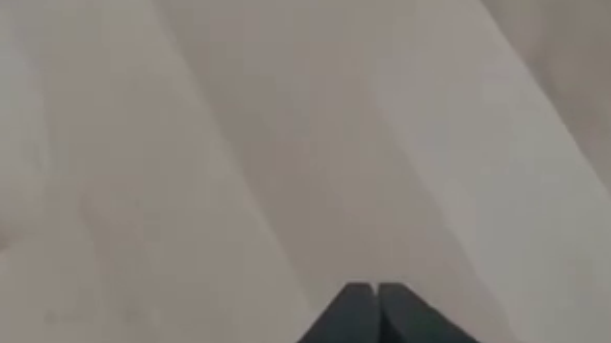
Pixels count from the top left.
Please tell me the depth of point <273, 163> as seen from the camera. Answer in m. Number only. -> 0.211
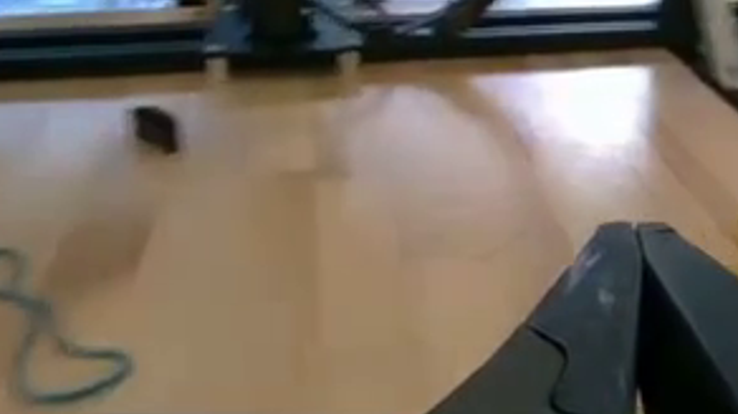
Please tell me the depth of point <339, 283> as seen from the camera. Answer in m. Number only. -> 0.449
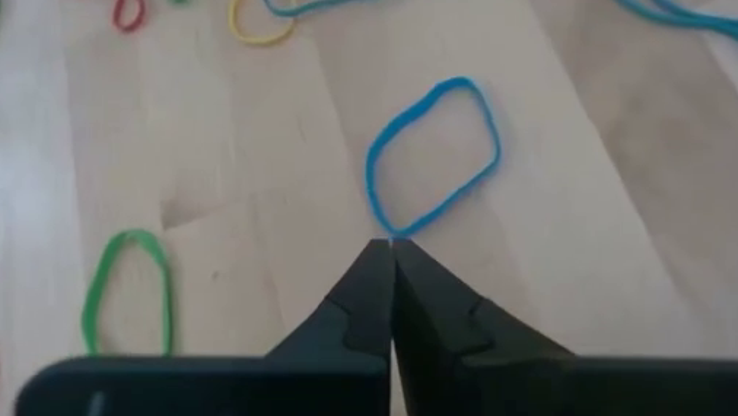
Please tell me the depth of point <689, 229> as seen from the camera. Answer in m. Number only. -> 0.169
